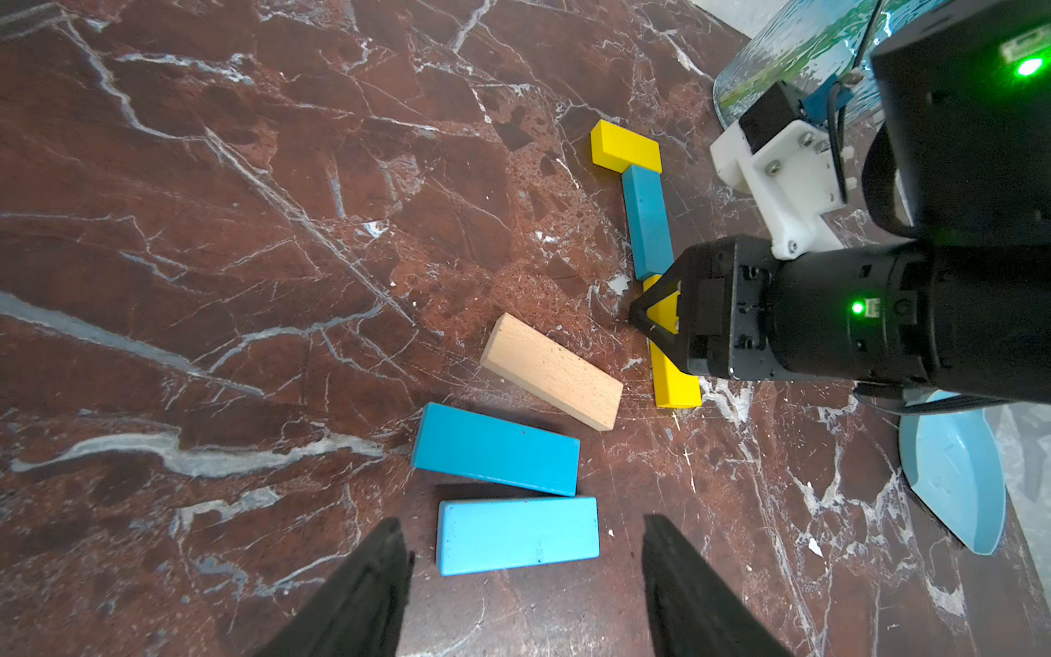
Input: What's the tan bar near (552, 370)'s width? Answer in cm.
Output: 3.2 cm.
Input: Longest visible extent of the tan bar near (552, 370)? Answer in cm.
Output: 9.1 cm.
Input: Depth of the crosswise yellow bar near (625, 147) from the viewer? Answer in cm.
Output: 30.0 cm.
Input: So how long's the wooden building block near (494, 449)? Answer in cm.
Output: 9.0 cm.
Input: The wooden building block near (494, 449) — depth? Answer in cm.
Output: 19.2 cm.
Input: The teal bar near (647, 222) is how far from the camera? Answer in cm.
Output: 28.8 cm.
